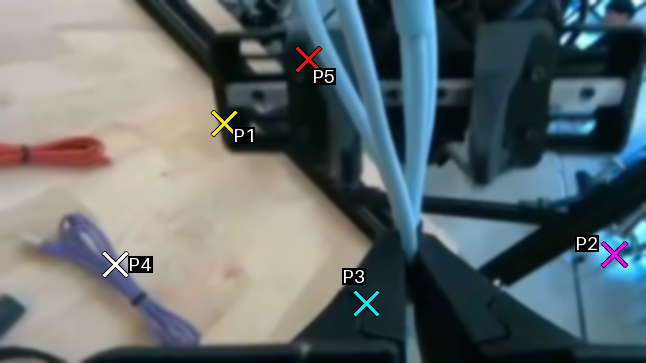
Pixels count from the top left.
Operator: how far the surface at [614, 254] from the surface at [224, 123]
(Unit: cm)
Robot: 545 centimeters
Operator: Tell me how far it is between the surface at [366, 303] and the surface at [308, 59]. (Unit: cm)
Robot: 12 centimeters
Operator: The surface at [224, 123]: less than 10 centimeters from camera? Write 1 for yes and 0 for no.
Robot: 0
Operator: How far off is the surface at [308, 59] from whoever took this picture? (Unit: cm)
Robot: 17 centimeters
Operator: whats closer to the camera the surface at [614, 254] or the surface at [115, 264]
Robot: the surface at [115, 264]
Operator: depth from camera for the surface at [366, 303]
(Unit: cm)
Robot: 7 centimeters
